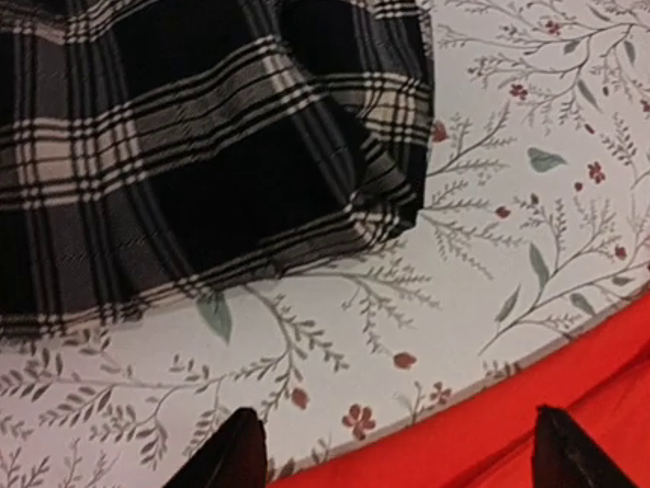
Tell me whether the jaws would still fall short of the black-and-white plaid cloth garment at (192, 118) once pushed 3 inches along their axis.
Yes
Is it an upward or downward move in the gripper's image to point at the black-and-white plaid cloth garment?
Up
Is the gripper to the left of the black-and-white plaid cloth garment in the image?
No
